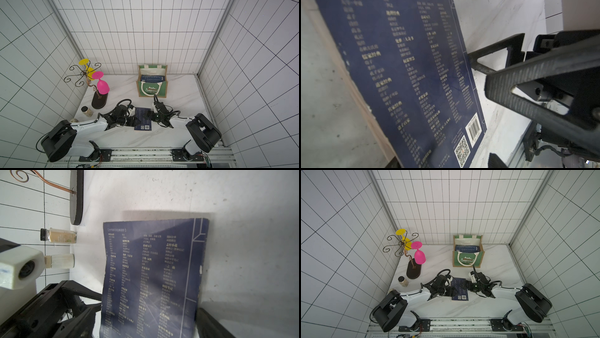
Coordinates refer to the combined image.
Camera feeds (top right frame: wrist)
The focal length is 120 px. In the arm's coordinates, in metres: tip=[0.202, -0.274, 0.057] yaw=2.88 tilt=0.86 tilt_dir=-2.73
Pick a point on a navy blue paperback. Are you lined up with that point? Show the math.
Navy blue paperback: at (413, 73)
Spot straight below the gripper: (433, 153)
Gap right in the image ≈ -0.017 m
Gap up in the image ≈ 0.063 m
Image right, in the arm's axes = (cos(yaw), sin(yaw)) = (cos(2.88), sin(2.88)) = (-0.966, 0.259)
Image up, in the arm's axes = (-sin(yaw), cos(yaw)) = (-0.259, -0.966)
Move = gap right × image right + gap up × image up = -0.017 × (-0.966, 0.259) + 0.063 × (-0.259, -0.966) = (0.000, -0.065) m
Target = tip + move = (0.202, -0.274) + (0.000, -0.065) = (0.202, -0.339) m
Distance to move = √(0.000² + (-0.065)²) = 0.065 m
Lined up (within 0.02 m)? 0.065 ≥ 0.02, so no
